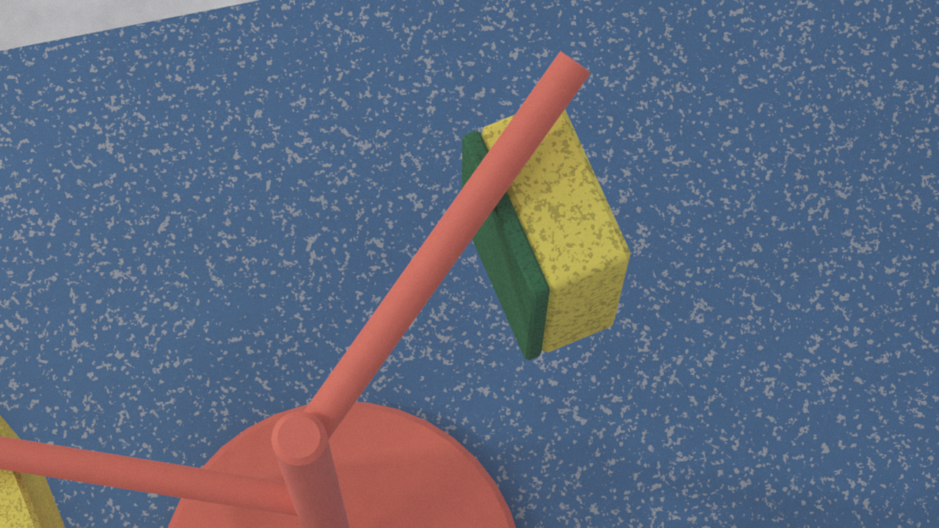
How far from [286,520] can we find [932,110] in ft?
1.130

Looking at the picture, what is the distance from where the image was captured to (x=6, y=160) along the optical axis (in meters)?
1.147

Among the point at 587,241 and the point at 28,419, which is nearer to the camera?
the point at 587,241

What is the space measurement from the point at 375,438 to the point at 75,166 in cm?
18.6

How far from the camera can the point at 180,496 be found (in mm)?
900

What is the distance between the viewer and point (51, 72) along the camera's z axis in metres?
1.158

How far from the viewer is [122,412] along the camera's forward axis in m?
1.116

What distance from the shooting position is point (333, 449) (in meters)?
1.098

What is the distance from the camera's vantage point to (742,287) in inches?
44.58

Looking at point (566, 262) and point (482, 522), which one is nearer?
point (566, 262)

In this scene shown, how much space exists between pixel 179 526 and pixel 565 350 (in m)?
0.185

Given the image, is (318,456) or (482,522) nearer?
(318,456)

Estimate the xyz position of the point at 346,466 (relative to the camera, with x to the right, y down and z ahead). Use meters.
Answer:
(-0.053, 0.087, 1.096)

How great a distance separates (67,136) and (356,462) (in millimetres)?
201

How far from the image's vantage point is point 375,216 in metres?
1.140

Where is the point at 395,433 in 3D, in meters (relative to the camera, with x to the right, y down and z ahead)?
(-0.032, 0.073, 1.100)

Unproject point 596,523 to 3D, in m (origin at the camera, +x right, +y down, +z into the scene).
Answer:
(0.055, 0.112, 1.104)

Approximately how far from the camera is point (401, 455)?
43.20 inches

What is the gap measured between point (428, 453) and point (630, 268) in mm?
125

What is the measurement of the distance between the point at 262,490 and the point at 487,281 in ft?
0.841

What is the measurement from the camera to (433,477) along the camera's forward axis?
3.592ft
